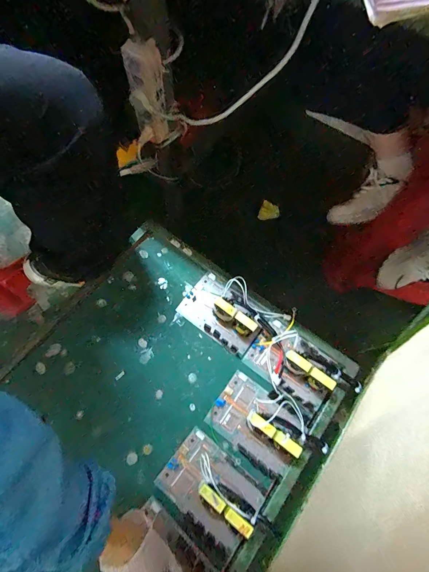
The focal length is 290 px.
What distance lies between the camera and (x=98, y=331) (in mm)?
597

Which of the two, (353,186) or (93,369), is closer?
(93,369)

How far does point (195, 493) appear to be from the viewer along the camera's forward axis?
50.2 centimetres

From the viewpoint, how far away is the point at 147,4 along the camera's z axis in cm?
41.4

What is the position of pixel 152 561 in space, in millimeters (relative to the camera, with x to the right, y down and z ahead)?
(-85, 372, 395)

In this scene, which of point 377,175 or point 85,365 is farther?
point 377,175

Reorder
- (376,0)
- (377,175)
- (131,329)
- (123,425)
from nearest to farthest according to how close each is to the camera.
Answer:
(376,0) < (123,425) < (131,329) < (377,175)

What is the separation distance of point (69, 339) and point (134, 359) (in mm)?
137

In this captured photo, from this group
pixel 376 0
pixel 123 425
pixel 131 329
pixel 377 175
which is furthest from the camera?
pixel 377 175

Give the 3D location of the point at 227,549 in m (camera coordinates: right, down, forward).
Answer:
(0.020, 0.421, 0.467)

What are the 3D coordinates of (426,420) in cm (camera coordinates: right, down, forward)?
(33.6, 21.2, 46.1)

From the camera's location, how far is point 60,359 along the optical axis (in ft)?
1.868

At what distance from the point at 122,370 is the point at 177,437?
163 millimetres

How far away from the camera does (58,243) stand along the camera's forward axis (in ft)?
2.076

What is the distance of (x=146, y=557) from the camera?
0.392 meters

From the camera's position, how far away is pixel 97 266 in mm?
663

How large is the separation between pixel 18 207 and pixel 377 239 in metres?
0.791

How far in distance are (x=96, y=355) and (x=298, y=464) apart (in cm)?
42.5

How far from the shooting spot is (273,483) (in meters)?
0.507

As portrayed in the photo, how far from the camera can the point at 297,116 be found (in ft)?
2.465

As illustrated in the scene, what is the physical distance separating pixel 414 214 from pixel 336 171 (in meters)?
0.209

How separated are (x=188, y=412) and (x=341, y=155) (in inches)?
27.16
